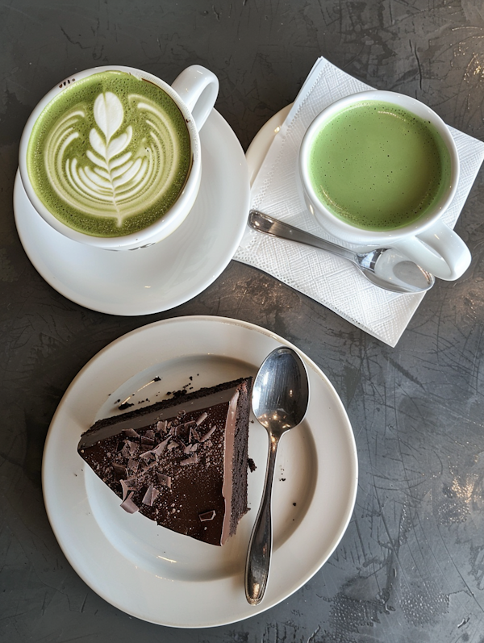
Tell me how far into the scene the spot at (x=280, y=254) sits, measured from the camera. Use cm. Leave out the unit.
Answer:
38.5
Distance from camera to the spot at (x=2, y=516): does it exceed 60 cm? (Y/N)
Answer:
N
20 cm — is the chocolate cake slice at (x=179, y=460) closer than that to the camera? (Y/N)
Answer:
N
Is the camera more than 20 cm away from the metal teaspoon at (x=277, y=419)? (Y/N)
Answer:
Y
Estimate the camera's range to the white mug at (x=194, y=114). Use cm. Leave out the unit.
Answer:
34.1
